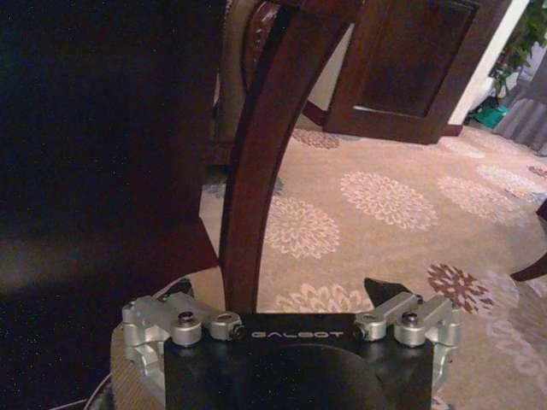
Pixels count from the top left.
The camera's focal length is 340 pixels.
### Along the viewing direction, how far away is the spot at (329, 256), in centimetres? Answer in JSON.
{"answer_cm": 105.6}

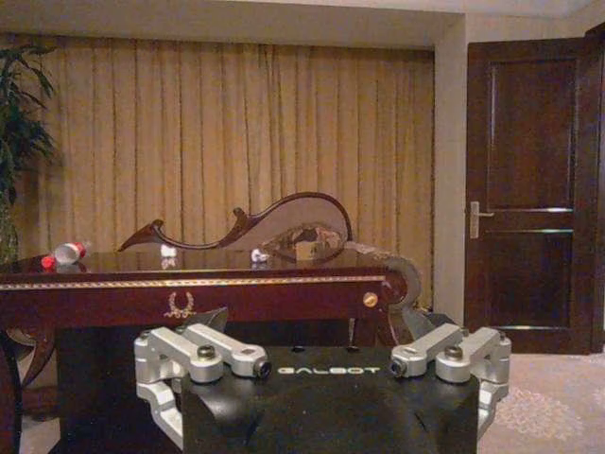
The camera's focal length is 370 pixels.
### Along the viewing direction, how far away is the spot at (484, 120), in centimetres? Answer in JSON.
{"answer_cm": 234.9}

